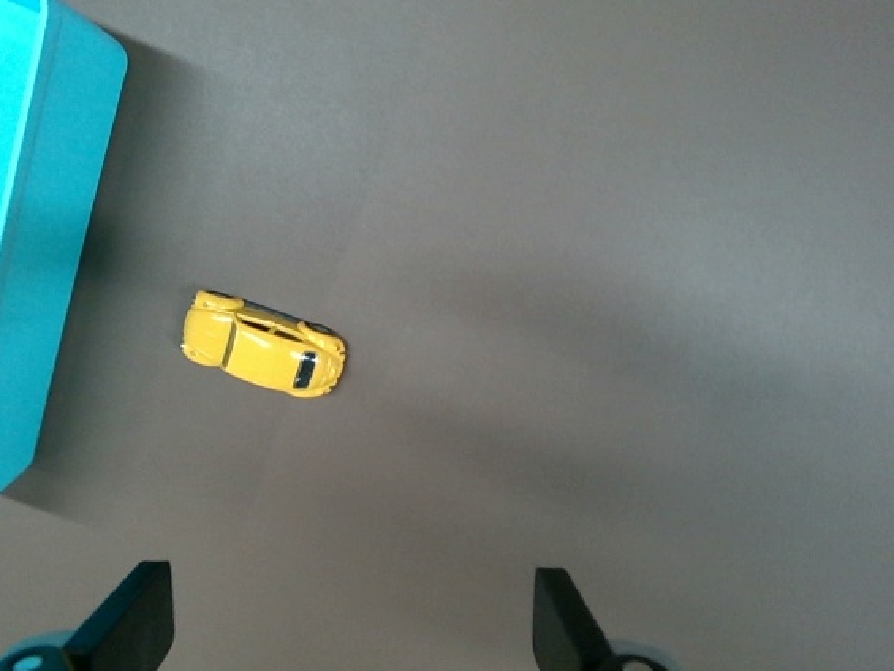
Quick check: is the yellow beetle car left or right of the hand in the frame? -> left
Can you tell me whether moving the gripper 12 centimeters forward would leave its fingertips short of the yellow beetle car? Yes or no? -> yes
